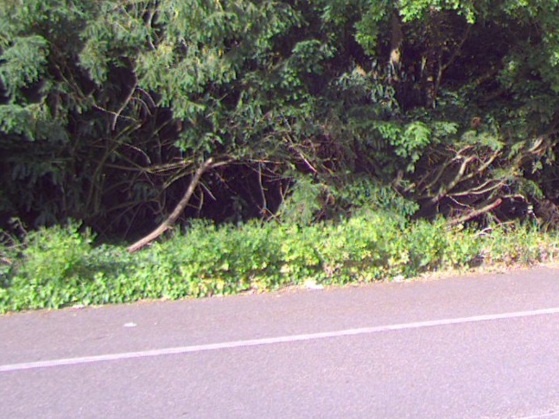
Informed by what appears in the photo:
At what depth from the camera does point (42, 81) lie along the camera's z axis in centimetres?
1083

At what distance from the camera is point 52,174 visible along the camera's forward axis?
12610 mm

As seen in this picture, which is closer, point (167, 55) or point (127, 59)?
point (167, 55)

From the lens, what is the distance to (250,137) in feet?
35.7

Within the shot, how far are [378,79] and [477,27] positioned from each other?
1.80 meters

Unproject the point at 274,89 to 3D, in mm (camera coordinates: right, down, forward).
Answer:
(-45, -1509, 11123)

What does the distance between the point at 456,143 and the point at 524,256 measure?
1820 mm

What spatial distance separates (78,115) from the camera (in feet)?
36.0

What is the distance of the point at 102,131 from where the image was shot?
1131 cm

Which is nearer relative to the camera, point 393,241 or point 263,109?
point 393,241

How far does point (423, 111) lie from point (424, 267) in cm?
253

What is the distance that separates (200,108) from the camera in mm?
10942

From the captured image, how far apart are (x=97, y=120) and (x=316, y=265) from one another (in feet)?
13.4

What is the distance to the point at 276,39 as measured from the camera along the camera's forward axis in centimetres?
1231

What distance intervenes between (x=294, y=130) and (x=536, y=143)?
4758 millimetres

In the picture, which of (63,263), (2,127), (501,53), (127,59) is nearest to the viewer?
(63,263)

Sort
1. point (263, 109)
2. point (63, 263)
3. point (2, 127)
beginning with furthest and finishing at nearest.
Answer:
1. point (263, 109)
2. point (2, 127)
3. point (63, 263)

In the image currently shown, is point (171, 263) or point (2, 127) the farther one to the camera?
point (2, 127)

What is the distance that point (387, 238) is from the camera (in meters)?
9.44

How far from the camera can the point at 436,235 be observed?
10.5 meters

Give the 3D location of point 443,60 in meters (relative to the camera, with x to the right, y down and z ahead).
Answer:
(2.92, -2.52, 14.75)

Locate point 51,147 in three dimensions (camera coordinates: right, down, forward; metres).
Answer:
(-2.75, -0.76, 10.92)

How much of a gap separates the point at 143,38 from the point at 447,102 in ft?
17.0
